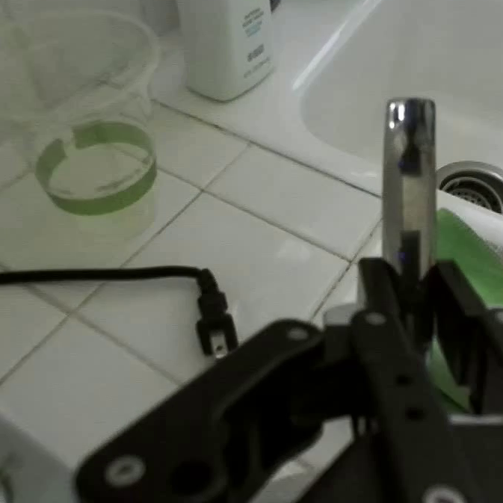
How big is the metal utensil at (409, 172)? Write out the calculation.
Physical span ≈ 5.5 cm
Endpoints: (409, 98), (409, 282)
Span in the image = 282 - 98 = 184 px
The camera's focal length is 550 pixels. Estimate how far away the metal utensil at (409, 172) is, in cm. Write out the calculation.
Depth = focal length × physical span / span in the image = 550 × 5.5 / 184 = 16.4 cm
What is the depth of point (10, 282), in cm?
31.2
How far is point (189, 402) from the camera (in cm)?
9.9
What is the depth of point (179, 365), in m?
0.282
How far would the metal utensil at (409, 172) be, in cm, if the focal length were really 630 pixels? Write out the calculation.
Depth = focal length × physical span / span in the image = 630 × 5.5 / 184 = 18.8 cm
